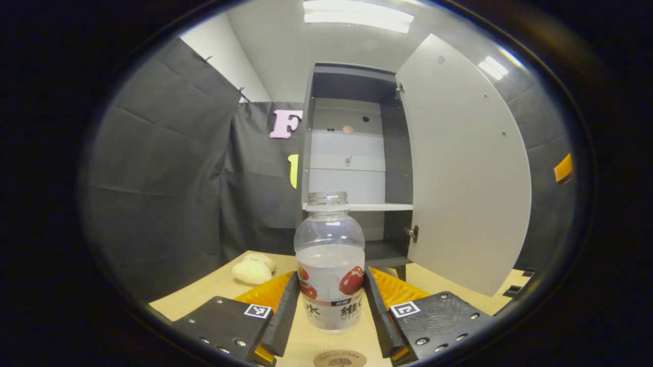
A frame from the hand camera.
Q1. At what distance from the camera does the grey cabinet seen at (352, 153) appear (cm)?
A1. 78.9 cm

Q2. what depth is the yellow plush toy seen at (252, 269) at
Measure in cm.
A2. 44.9 cm

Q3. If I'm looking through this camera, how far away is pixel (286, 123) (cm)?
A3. 131.7 cm

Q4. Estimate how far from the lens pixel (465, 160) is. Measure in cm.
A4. 25.2 cm

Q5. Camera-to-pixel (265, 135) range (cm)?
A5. 122.0 cm

